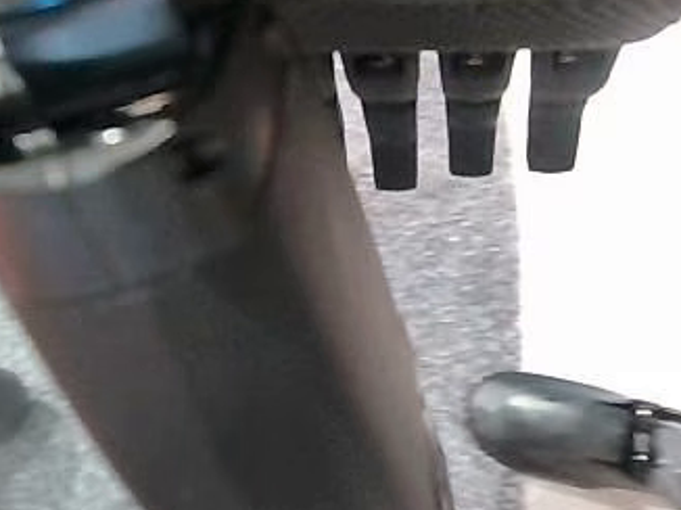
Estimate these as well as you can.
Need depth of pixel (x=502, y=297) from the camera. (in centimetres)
About 52.8 cm.

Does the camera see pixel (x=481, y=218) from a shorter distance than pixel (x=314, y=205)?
No.

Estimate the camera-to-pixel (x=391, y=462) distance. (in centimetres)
About 8.0 cm.

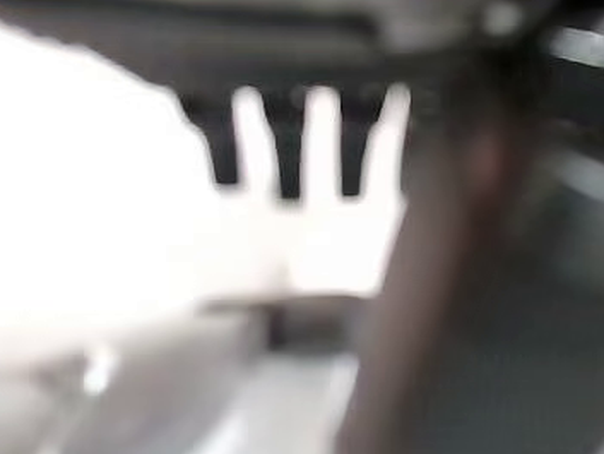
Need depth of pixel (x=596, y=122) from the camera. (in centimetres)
About 8.4 cm.

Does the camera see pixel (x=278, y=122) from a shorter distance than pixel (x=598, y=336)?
No.

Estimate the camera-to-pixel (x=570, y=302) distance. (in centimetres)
About 9.9 cm.

